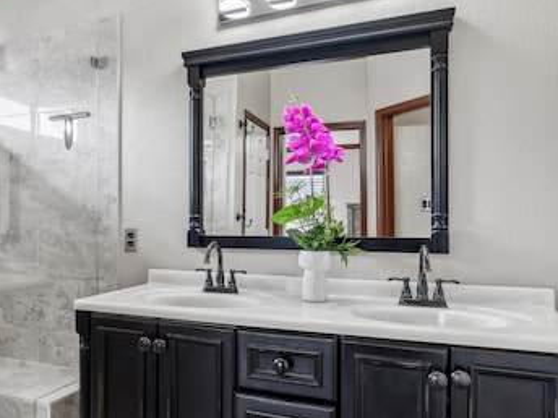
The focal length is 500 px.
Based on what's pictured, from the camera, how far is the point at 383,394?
1.37 metres

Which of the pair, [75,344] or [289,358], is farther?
[75,344]

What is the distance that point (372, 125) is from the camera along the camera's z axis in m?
2.01

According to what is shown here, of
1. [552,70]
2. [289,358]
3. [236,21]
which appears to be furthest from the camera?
[236,21]

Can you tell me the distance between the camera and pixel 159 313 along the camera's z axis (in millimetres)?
1569

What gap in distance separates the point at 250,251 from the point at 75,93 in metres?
1.20

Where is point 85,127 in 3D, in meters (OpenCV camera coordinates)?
(-0.97, -0.41, 2.40)

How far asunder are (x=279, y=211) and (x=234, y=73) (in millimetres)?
642

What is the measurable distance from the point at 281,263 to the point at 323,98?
0.68m

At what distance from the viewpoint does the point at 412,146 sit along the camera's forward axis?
196cm

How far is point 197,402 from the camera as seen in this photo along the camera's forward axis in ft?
5.01

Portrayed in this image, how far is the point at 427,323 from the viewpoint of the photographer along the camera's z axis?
1.70 metres

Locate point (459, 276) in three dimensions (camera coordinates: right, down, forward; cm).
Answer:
(62, 24, 191)

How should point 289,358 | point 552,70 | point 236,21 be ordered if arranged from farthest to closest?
point 236,21 > point 552,70 > point 289,358

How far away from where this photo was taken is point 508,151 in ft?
6.16

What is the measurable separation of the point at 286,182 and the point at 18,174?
1.31 m

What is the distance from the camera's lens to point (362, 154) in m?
2.00

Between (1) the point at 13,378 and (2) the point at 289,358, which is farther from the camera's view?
(1) the point at 13,378

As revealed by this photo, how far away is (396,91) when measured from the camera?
1.99 metres

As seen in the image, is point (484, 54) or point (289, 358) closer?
point (289, 358)

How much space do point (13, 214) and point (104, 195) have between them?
444 millimetres

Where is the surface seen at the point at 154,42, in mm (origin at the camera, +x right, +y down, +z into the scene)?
(-582, -772, 2294)

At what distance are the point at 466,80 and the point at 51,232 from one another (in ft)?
6.23
